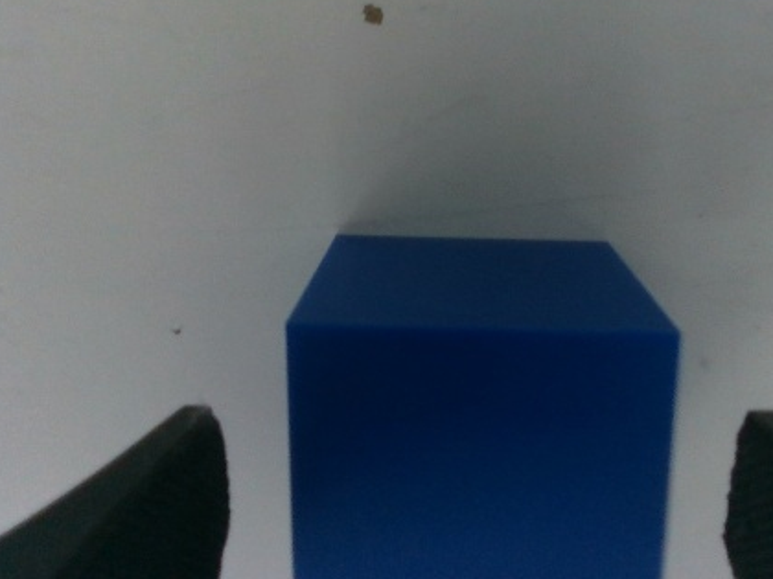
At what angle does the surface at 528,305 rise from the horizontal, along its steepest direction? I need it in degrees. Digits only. 88
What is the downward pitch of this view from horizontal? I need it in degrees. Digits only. 73
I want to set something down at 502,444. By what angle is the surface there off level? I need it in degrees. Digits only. 1
